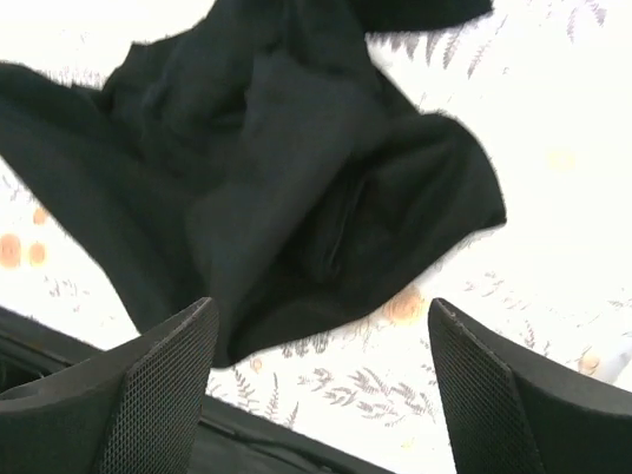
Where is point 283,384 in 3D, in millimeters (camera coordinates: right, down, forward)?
(-25, 114, 353)

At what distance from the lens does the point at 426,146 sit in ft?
0.92

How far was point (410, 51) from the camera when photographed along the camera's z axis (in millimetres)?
333

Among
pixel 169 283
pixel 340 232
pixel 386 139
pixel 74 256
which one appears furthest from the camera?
pixel 74 256

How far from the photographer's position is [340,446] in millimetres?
334

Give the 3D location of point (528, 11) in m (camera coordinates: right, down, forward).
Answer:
(0.141, -0.150, 0.306)

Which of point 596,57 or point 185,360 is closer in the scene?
point 185,360

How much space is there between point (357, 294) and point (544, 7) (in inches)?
8.88

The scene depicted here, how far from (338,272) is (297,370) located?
0.288 feet

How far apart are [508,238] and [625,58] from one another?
0.13 metres

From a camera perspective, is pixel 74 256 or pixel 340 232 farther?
pixel 74 256

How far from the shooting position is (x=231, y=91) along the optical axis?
1.151ft

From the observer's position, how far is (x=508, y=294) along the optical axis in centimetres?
29.9

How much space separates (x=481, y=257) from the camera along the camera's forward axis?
0.31m

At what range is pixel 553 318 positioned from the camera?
0.29 metres

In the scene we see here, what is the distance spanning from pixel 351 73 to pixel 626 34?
17.3 cm

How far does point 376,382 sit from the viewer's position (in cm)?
32.7

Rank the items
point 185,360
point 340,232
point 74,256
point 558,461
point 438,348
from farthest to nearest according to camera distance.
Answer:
point 74,256
point 340,232
point 438,348
point 185,360
point 558,461

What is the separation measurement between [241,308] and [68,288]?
22.5 centimetres

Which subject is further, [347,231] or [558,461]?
[347,231]

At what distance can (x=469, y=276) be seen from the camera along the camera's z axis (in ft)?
1.01

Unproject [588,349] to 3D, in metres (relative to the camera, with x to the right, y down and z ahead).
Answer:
(0.170, 0.070, 0.281)

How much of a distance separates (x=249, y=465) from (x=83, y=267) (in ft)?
0.77
